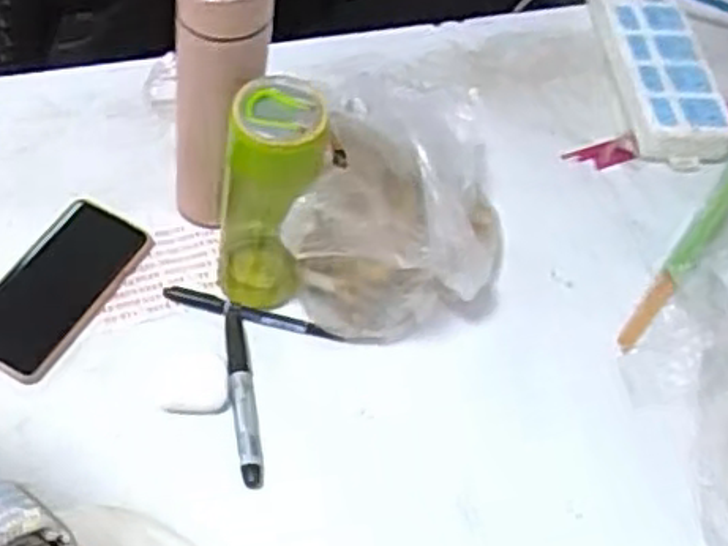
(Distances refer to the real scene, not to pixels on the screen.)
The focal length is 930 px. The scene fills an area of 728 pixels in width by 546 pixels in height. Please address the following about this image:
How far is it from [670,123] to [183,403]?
0.520 m

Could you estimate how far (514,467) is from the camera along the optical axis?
68.8cm

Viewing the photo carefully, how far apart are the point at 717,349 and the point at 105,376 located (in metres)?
0.465

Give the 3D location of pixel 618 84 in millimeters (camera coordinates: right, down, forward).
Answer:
(230, -177, 949)

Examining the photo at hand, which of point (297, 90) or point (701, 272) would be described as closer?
point (297, 90)

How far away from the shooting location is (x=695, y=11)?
40.55 inches

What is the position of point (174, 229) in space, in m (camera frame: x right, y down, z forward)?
(-0.160, -0.037, 0.774)

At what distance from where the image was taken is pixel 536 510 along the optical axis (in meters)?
0.670

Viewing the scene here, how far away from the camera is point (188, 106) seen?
67.9 cm

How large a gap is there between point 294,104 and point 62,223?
254 mm

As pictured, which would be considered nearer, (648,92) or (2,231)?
(2,231)

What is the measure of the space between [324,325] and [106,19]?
2.869 ft

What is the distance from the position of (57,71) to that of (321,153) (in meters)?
0.418

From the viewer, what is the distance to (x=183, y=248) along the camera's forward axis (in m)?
0.762

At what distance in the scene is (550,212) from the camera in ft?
2.818

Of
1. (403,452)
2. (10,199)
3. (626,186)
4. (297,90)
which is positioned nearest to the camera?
(297,90)

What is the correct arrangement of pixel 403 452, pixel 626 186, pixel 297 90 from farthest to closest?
pixel 626 186 > pixel 403 452 > pixel 297 90

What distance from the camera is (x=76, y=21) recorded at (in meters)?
1.396

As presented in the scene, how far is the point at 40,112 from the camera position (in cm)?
84.3

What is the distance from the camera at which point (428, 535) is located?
2.105 feet

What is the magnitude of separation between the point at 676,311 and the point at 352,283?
255 mm

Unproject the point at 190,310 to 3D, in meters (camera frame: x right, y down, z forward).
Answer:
(-0.137, 0.029, 0.720)
